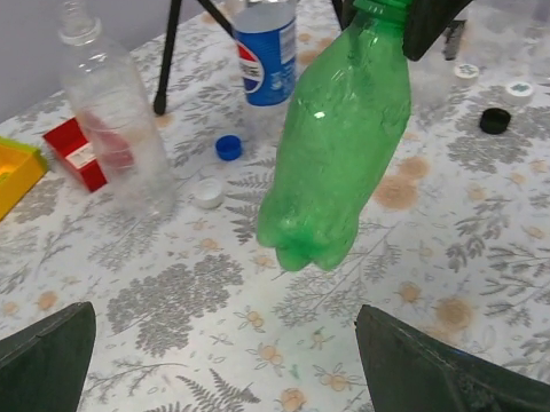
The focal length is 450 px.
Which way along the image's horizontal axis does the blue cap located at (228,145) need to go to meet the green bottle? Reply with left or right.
right

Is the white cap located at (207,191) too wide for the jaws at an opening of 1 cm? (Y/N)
Y

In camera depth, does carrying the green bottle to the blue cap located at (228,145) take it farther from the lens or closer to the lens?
farther

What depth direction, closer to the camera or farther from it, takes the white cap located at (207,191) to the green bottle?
closer

